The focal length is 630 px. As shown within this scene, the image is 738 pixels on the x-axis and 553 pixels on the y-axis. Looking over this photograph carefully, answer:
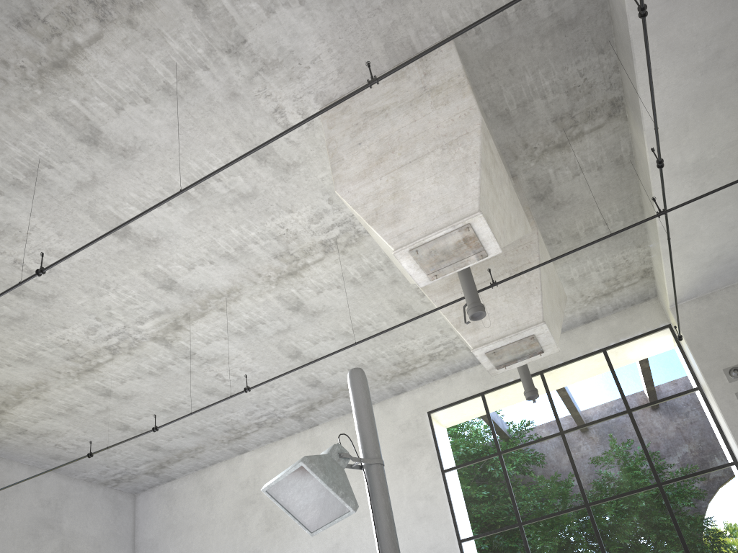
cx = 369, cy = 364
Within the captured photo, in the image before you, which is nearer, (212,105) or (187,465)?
(212,105)

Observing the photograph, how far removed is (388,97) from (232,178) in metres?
2.70

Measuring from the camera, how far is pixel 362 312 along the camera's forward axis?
42.5 feet

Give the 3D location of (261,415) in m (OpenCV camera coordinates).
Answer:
(-2.76, 1.30, 16.20)

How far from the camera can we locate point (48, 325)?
11596mm

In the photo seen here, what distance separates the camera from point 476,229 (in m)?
6.86

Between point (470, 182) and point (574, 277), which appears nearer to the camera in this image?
point (470, 182)

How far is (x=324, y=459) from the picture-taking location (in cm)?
145

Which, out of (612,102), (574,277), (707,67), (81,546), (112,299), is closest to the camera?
(707,67)

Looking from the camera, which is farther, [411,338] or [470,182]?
[411,338]

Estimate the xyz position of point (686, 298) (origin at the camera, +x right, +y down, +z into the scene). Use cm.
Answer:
(661, -138, 1318)

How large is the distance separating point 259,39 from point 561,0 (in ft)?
12.3

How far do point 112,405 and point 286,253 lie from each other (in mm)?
6374

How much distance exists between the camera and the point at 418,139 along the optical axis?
296 inches

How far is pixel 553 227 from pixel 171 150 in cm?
677

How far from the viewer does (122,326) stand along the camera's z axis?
39.4ft

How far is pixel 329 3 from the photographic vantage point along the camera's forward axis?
735cm

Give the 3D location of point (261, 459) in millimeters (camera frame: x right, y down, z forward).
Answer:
(-3021, 2674, 17750)

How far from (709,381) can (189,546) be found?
13727 mm

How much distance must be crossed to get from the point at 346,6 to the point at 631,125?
480 cm

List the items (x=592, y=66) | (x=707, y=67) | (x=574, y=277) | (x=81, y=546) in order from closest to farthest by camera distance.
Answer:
(x=707, y=67) → (x=592, y=66) → (x=574, y=277) → (x=81, y=546)

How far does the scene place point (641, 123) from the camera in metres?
8.87

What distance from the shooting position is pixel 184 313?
39.3 feet
